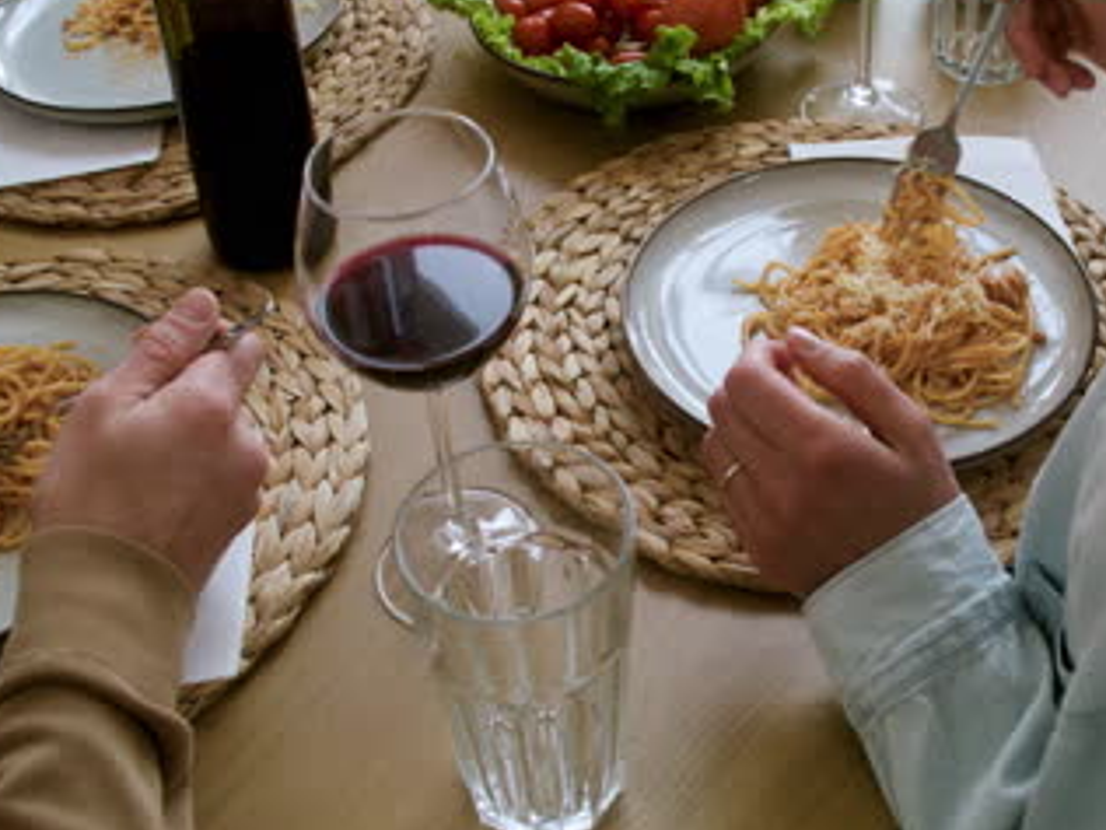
Between the wine glass near x=411, y=267 and the folded napkin near x=974, y=162, which is nearer the lens? Format: JSON
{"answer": "wine glass"}
What's the distance from my viewpoint to the woven placemat near x=631, y=418? Answer in cm. Format: JSON
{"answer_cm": 114}
How far away from the viewer does the plate of spaghetti near x=869, y=292 sit? Answer in cm. Format: JSON
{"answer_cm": 118}
Now determine: the spot at x=999, y=653 or the spaghetti pasta near x=915, y=302, which is farther from the camera? Format: JSON
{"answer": "spaghetti pasta near x=915, y=302"}
Compute the depth of the white plate near x=789, y=229 in camera coordinates. Answer in cm. Format: JSON
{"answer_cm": 124}
Would you say the spot at x=127, y=684 lies more than 70 cm from where the camera is? Format: JSON
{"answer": true}
I want to know how far the spot at x=754, y=407 is from the camera. Answer in cm. Format: JSON
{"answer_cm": 106}
